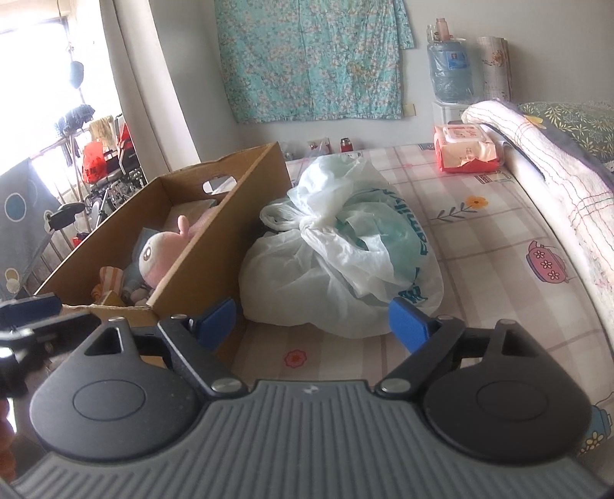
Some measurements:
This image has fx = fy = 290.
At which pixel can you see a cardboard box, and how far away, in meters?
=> (215,253), 0.261 m
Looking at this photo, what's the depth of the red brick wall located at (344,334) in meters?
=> I can't see the red brick wall here.
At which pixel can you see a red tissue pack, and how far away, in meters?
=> (466,152), 0.447 m
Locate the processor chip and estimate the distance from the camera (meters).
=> I can't tell, because I don't see any processor chip.
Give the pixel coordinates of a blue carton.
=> I can't see the blue carton here.
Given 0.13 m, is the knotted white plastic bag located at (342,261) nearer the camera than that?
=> no
